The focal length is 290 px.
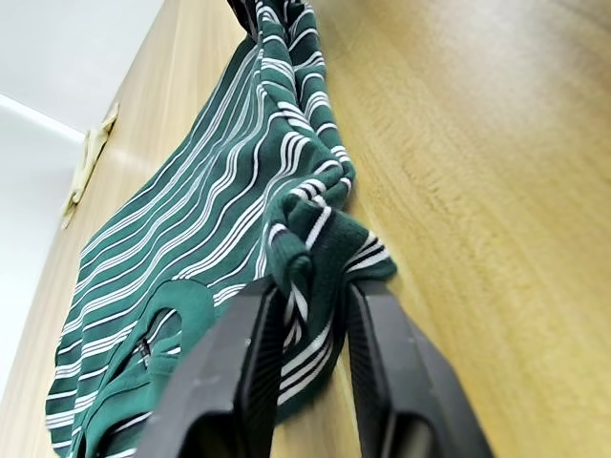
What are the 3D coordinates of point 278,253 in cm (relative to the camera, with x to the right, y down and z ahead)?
(-0.9, 0.2, 8.4)

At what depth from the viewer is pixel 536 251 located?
0.07m

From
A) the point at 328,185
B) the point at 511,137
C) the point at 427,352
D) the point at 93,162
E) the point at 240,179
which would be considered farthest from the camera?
the point at 93,162

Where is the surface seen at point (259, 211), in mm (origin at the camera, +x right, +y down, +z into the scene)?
(-23, -16, 133)

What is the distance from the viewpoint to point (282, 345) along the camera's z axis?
8.6 cm

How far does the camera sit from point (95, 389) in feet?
0.61

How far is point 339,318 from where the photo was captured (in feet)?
0.30

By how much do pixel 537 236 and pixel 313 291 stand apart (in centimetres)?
5.8

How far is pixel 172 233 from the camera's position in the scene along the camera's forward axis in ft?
0.62

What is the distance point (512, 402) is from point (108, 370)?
0.21m

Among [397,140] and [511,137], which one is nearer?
[511,137]

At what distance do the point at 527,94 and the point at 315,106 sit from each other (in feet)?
0.26

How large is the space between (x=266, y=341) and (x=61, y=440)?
247 mm

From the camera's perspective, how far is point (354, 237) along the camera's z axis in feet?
0.28

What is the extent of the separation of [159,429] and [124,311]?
0.605ft

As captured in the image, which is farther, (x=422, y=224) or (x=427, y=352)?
(x=422, y=224)

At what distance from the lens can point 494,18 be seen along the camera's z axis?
0.10 metres

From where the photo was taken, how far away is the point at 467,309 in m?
0.08

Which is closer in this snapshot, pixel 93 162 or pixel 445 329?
pixel 445 329

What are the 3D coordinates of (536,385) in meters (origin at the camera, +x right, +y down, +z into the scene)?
(0.049, 0.030, 0.062)

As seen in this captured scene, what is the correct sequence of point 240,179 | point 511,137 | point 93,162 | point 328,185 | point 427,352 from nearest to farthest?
1. point 427,352
2. point 511,137
3. point 328,185
4. point 240,179
5. point 93,162

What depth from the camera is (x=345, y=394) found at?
0.314 feet

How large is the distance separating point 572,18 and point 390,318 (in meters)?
0.10
